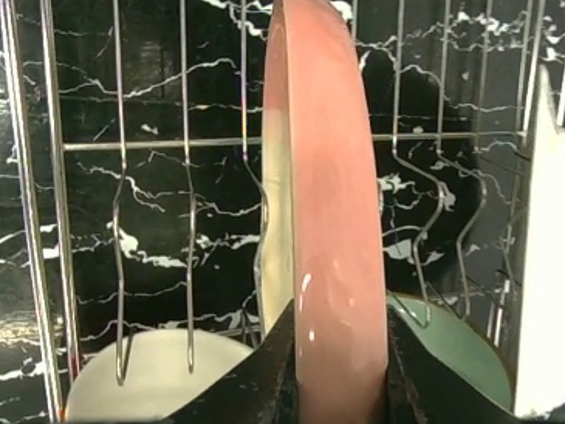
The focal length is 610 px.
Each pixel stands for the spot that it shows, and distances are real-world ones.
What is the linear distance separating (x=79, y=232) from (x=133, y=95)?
0.252 ft

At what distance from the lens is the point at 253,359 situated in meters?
0.10

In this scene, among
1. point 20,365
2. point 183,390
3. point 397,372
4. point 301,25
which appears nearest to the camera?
point 397,372

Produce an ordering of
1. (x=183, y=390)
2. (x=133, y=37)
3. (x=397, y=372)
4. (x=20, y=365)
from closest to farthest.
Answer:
(x=397, y=372) → (x=183, y=390) → (x=133, y=37) → (x=20, y=365)

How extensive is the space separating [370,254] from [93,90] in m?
0.24

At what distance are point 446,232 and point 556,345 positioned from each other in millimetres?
187

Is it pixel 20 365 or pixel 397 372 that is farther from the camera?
pixel 20 365

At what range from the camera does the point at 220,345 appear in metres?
0.32

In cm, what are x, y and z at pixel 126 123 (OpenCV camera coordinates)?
(-7.9, -4.5, 32.1)

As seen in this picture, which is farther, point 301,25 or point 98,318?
point 98,318

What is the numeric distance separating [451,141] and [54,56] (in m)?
0.24

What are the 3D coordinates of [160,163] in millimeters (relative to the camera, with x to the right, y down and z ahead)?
(-64, -26, 333)

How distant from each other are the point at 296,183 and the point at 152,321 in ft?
0.88

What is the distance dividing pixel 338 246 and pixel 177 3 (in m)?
0.25

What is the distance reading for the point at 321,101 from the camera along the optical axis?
11.3cm

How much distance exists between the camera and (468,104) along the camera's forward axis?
0.39m

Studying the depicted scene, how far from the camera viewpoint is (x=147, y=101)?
1.057 ft

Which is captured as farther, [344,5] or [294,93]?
[344,5]

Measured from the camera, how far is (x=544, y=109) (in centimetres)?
24.4

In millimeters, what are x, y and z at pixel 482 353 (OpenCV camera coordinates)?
(108, 77, 317)

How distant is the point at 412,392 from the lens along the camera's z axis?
0.09 meters

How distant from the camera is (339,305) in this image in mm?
100

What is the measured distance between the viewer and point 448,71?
38.1cm
